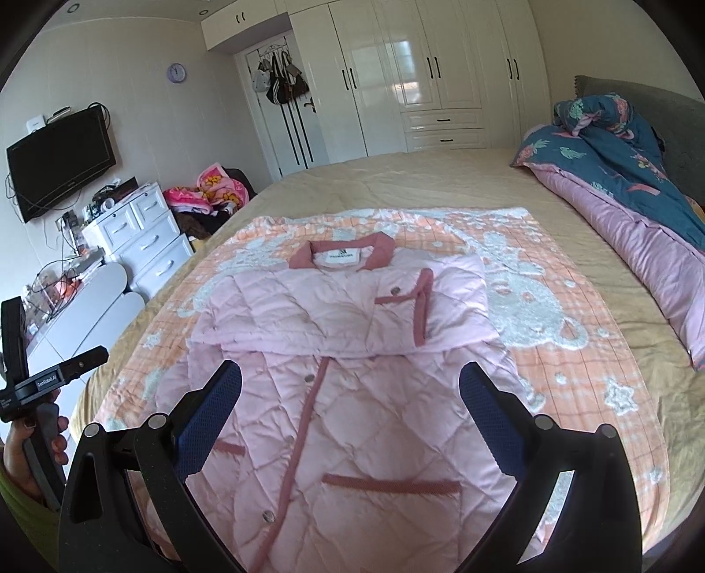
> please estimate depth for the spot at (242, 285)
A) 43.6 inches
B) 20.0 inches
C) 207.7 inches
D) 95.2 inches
B
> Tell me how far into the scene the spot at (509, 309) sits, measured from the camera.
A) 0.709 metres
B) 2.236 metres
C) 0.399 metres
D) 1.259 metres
C
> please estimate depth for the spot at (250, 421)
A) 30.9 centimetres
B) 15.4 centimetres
A
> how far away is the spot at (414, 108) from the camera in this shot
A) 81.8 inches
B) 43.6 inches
A
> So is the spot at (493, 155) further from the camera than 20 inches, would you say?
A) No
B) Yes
B
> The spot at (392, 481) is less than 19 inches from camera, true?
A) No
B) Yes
B
